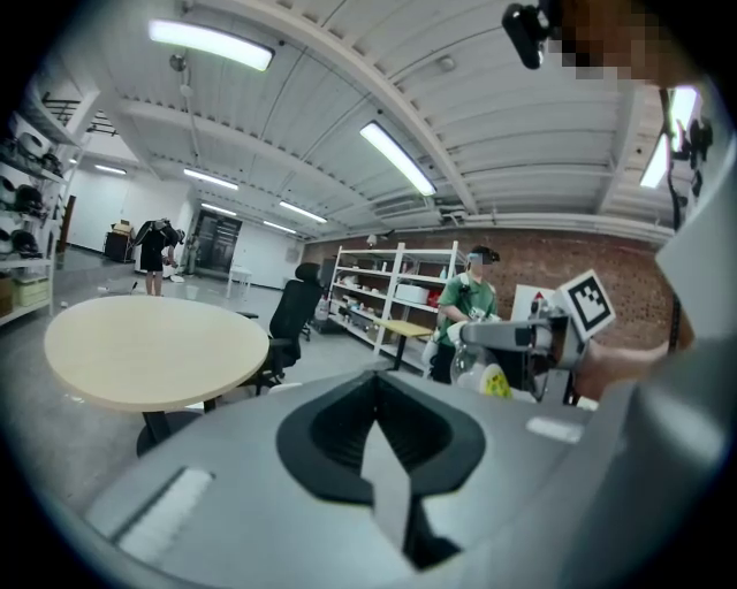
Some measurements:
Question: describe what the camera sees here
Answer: A fisheye view of a large workshop-like room with a round pale table, a black office chair, white shelves against a brick wall, and a couple of people, with gripper hardware in the foreground.

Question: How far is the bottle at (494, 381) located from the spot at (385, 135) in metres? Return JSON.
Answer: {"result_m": 1.77}

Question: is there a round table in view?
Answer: Yes, on the left.

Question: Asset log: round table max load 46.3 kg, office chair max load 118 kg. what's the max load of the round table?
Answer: The round table's max load is 46.3 kg.

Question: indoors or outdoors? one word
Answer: Indoors

